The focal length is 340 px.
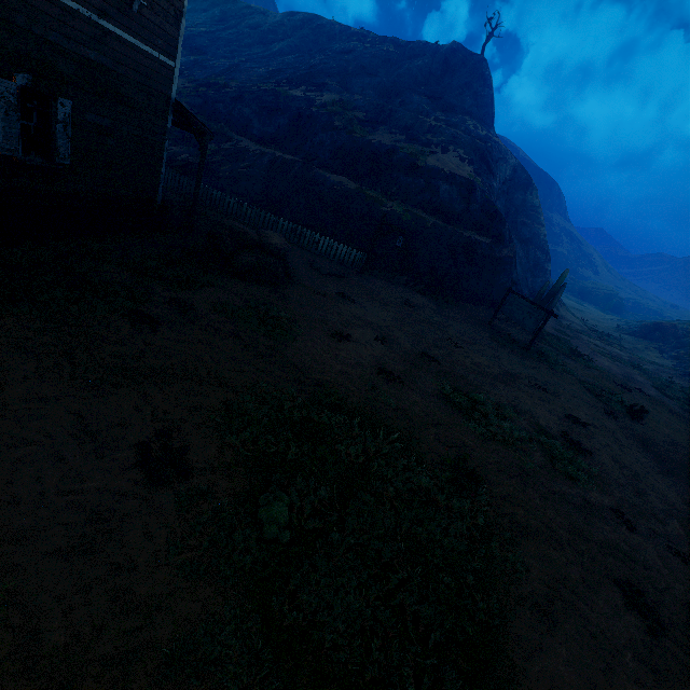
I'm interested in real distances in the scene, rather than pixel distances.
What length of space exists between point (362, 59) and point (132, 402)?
4601 cm

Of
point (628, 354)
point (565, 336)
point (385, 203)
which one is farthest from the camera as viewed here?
point (628, 354)

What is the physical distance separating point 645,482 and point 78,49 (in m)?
17.2

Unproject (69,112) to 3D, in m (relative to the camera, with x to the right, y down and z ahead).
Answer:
(-6.38, -5.38, 7.99)

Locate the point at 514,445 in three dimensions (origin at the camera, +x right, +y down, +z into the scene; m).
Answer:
(4.06, 2.41, 8.24)

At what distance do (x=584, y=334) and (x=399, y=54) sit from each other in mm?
36777

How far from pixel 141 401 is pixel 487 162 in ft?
112

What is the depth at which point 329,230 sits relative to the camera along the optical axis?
63.6 ft

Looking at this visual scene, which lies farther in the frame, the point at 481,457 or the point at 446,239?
the point at 446,239

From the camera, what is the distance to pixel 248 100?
1101 inches

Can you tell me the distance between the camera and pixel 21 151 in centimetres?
740

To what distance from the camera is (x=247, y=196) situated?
20.0 metres

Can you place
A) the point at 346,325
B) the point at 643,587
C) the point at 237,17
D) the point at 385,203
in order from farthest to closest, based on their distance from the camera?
1. the point at 237,17
2. the point at 385,203
3. the point at 346,325
4. the point at 643,587

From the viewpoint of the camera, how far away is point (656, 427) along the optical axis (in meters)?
13.6

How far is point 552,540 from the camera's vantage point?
19.1 feet

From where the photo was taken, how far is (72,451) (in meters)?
4.19

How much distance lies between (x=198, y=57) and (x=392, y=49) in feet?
71.7

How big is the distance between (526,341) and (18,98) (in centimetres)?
2088

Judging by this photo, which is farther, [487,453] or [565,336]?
[565,336]

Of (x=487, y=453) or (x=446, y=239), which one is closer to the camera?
(x=487, y=453)

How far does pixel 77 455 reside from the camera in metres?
4.19

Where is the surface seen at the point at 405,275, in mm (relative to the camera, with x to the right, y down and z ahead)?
(3363, -3839, 19047)

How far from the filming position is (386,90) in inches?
1422
